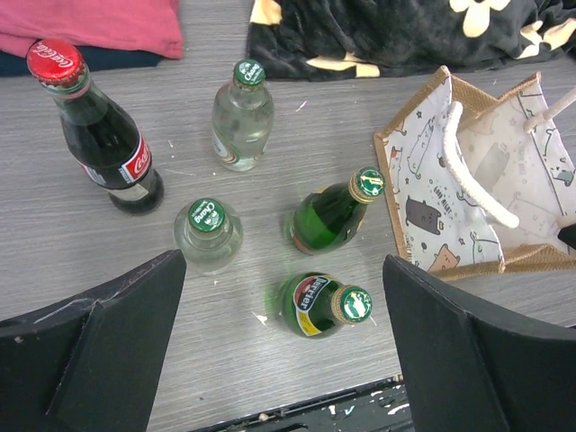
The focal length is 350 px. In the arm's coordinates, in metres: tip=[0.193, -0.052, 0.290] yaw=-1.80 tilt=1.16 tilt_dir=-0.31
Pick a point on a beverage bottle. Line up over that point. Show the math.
Beverage bottle: at (104, 139)
Spot straight below the gripper: (243, 294)
Error right in the picture ≈ -0.115 m
Error up in the picture ≈ 0.098 m
Picture right, in the arm's axes = (cos(yaw), sin(yaw)) = (cos(-1.80), sin(-1.80)) = (-0.227, -0.974)
Picture up, in the arm's axes = (-sin(yaw), cos(yaw)) = (0.974, -0.227)
Move = error right × picture right + error up × picture up = -0.115 × (-0.227, -0.974) + 0.098 × (0.974, -0.227) = (0.122, 0.090) m
Target = tip + move = (0.193, -0.052) + (0.122, 0.090) = (0.315, 0.038) m
Distance to move = √(0.122² + 0.090²) = 0.152 m
Lined up before moving (within 0.02 m)? 0.152 ≥ 0.02, so no
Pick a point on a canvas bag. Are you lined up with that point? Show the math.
Canvas bag: at (463, 225)
Spot straight below the gripper: (243, 294)
Error right in the picture ≈ 0.208 m
Error up in the picture ≈ 0.064 m
Picture right, in the arm's axes = (cos(yaw), sin(yaw)) = (cos(-1.80), sin(-1.80)) = (-0.227, -0.974)
Picture up, in the arm's axes = (-sin(yaw), cos(yaw)) = (0.974, -0.227)
Move = error right × picture right + error up × picture up = 0.208 × (-0.227, -0.974) + 0.064 × (0.974, -0.227) = (0.015, -0.217) m
Target = tip + move = (0.193, -0.052) + (0.015, -0.217) = (0.208, -0.269) m
Distance to move = √(0.015² + (-0.217)²) = 0.218 m
Lined up (within 0.02 m)? 0.218 ≥ 0.02, so no
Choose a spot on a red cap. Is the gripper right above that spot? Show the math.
Red cap: at (55, 60)
Spot straight below the gripper: (243, 294)
Error right in the picture ≈ -0.122 m
Error up in the picture ≈ 0.111 m
Picture right, in the arm's axes = (cos(yaw), sin(yaw)) = (cos(-1.80), sin(-1.80)) = (-0.227, -0.974)
Picture up, in the arm's axes = (-sin(yaw), cos(yaw)) = (0.974, -0.227)
Move = error right × picture right + error up × picture up = -0.122 × (-0.227, -0.974) + 0.111 × (0.974, -0.227) = (0.136, 0.094) m
Target = tip + move = (0.193, -0.052) + (0.136, 0.094) = (0.329, 0.042) m
Distance to move = √(0.136² + 0.094²) = 0.165 m
Lined up (within 0.02 m)? 0.165 ≥ 0.02, so no
